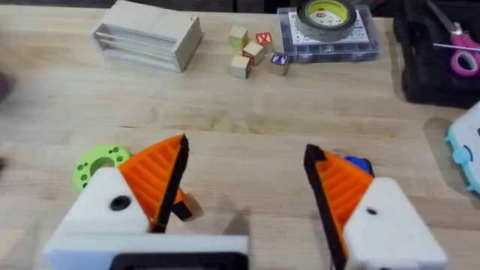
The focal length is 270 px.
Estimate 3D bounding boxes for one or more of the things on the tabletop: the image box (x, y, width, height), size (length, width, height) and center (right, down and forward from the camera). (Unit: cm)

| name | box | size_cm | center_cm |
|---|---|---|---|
| wooden letter block | [229, 56, 22, 23] | [3.7, 2.9, 3.1] | [0.1, -12.7, 52.4] |
| wooden letter block | [269, 52, 21, 24] | [3.3, 3.0, 3.1] | [7.6, -13.3, 52.5] |
| clear plastic organizer box | [278, 5, 102, 59] | [18.8, 13.2, 3.5] | [17.5, -20.1, 55.6] |
| wooden letter block | [242, 42, 22, 24] | [3.4, 3.3, 3.1] | [2.6, -15.6, 53.9] |
| wooden letter block | [255, 32, 18, 22] | [3.3, 3.0, 3.1] | [4.9, -18.3, 55.3] |
| wooden letter block | [229, 26, 19, 25] | [3.5, 3.2, 3.1] | [-0.2, -19.9, 56.4] |

